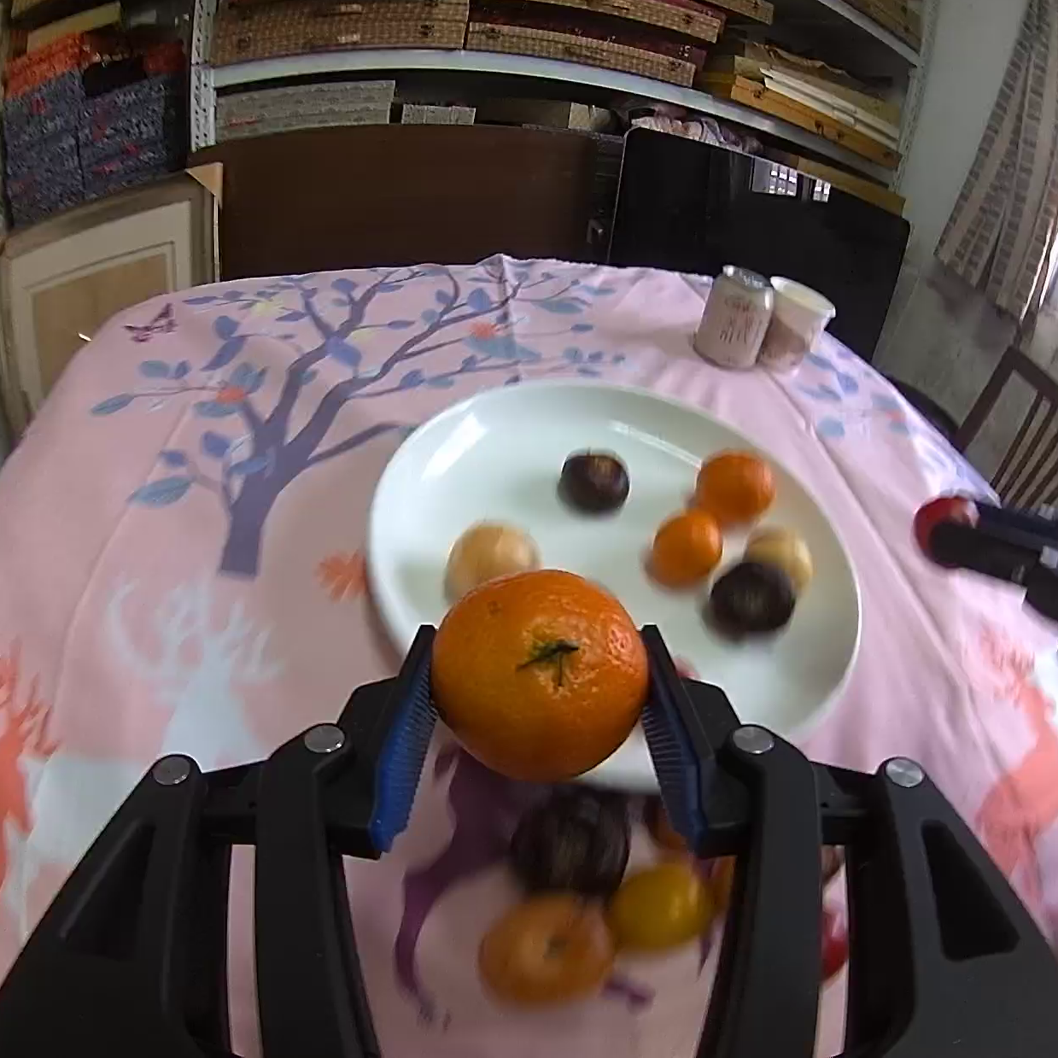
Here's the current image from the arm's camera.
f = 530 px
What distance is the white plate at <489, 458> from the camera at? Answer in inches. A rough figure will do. That's 12 inches.
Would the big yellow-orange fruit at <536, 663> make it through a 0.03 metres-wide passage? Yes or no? No.
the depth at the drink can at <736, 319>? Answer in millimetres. About 441 millimetres from the camera.
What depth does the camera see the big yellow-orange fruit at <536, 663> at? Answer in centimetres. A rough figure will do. 9 centimetres from the camera.
